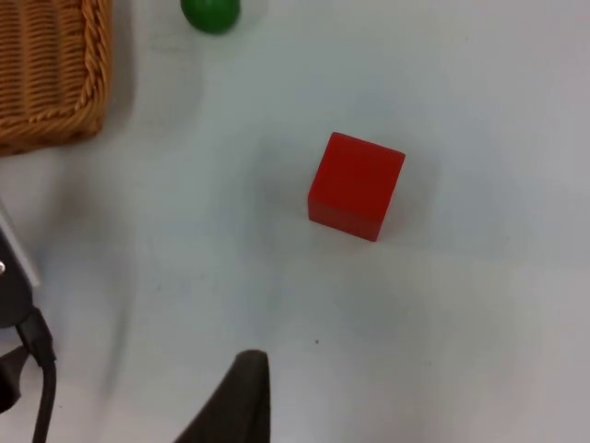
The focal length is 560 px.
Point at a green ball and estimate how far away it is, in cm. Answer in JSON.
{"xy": [209, 16], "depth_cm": 41.4}
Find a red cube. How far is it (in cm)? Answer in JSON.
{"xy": [355, 180], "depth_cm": 34.5}
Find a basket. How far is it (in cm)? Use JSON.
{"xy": [53, 41], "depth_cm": 42.3}
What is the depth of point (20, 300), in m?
0.26
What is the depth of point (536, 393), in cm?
35.0
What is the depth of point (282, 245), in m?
0.39
